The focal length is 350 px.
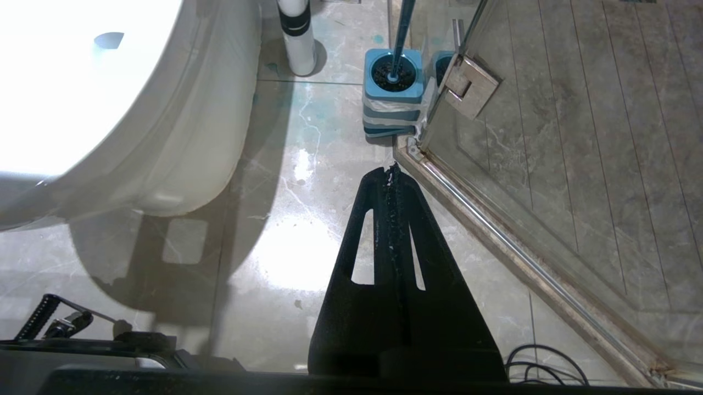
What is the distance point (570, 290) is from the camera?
0.593 metres

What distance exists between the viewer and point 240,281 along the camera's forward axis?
2.127ft

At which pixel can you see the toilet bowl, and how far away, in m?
(138, 126), 0.273 m

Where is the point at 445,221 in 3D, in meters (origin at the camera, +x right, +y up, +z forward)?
(0.174, -0.046, 0.675)

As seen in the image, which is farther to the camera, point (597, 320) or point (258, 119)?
point (258, 119)

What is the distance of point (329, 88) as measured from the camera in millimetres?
771

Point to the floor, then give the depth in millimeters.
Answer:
[274, 192], 698 millimeters

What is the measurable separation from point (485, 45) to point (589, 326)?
1.607 feet

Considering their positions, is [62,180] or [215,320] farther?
[215,320]

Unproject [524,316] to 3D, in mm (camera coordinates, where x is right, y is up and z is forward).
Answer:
(300, -209, 621)

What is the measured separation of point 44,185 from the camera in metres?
0.242

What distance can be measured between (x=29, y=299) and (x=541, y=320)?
0.917m

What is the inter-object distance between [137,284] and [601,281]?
78.3 centimetres

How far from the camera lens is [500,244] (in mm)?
625

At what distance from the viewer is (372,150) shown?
0.724 m

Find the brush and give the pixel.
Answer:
(403,27)

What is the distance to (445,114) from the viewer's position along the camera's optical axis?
0.531m

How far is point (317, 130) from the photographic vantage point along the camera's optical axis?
0.739 m

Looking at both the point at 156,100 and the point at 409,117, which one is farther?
the point at 409,117

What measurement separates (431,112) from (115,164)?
0.432 meters
